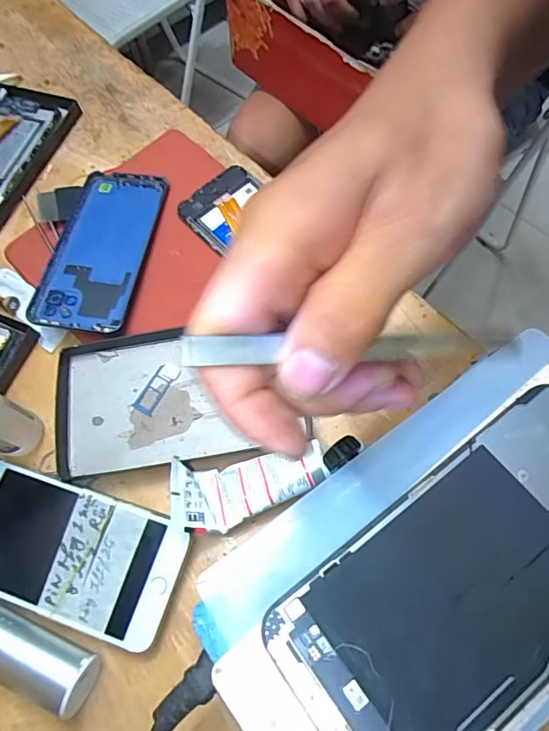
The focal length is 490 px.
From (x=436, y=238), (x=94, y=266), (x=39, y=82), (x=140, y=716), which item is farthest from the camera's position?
(x=39, y=82)

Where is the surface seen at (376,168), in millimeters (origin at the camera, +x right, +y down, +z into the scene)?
(28, -55, 136)

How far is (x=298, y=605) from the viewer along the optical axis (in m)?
0.18

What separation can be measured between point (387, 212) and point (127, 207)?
0.35 m

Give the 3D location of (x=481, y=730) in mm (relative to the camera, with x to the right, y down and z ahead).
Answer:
(69, 122, 163)

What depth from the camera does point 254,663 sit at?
0.577ft

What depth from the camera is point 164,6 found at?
94.9 centimetres

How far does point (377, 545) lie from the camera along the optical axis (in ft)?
0.62

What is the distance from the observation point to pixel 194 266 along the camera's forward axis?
39.9 centimetres

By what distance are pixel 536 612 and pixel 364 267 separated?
5.58 inches

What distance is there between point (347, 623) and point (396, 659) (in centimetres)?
2.0

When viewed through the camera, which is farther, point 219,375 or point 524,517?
point 524,517

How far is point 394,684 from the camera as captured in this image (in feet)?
0.56

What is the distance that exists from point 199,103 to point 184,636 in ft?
4.62

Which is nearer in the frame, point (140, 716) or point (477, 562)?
point (477, 562)

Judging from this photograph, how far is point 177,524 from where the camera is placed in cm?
31.0

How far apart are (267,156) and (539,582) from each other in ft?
1.96

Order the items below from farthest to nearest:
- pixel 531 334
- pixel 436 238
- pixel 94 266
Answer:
pixel 94 266, pixel 531 334, pixel 436 238

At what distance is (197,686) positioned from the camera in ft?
0.78

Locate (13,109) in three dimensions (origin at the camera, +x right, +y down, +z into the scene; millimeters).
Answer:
(-254, -249, 474)

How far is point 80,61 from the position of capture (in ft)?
1.67

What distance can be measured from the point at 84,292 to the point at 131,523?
0.604 ft

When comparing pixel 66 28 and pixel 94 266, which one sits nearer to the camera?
pixel 94 266
